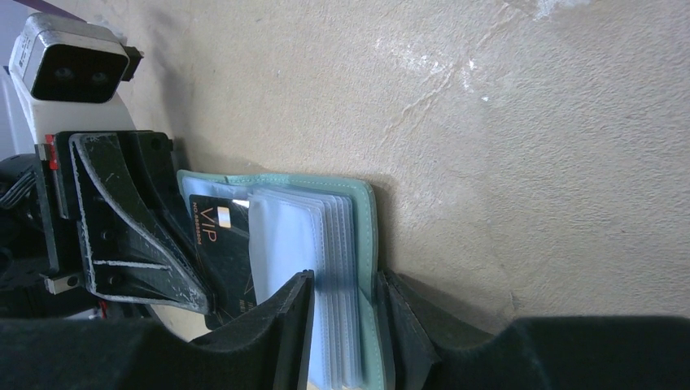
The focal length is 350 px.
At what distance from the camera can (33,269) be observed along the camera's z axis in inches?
11.00

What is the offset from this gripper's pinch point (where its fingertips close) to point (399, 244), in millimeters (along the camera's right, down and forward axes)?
(23, -17, 1)

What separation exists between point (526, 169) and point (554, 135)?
13 millimetres

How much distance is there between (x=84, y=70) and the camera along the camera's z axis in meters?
0.20

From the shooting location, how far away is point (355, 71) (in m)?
0.14

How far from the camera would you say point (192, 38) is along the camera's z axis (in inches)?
8.68

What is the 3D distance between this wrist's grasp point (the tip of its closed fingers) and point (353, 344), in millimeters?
28

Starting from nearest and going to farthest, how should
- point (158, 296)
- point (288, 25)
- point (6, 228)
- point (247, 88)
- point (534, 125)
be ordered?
point (534, 125)
point (288, 25)
point (247, 88)
point (158, 296)
point (6, 228)

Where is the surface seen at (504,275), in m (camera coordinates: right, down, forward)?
(0.053, 0.026, 0.121)

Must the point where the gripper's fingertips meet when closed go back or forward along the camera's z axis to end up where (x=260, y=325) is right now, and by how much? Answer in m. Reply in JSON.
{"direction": "back", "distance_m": 0.063}

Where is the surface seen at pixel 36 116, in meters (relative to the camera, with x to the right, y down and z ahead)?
(-0.180, -0.047, 0.199)

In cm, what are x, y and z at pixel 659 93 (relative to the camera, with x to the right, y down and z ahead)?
(7.7, -2.6, 8.7)

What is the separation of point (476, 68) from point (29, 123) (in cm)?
24.3

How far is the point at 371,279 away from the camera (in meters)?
0.15

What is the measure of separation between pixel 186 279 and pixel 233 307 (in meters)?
0.03

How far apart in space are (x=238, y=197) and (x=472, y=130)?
11.8 centimetres

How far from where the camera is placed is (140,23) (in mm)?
264

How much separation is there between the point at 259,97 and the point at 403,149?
9.3cm

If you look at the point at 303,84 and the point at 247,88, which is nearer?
the point at 303,84

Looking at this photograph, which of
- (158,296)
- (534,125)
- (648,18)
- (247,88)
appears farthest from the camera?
(158,296)

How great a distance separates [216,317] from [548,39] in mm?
213

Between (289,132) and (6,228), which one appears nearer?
(289,132)

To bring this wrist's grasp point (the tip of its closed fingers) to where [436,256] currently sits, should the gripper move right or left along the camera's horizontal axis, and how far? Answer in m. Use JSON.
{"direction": "right", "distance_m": 0.035}

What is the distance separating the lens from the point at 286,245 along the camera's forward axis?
16.0 centimetres

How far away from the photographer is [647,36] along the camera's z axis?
0.09 meters

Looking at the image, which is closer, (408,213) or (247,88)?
(408,213)

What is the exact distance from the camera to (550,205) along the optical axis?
0.351 ft
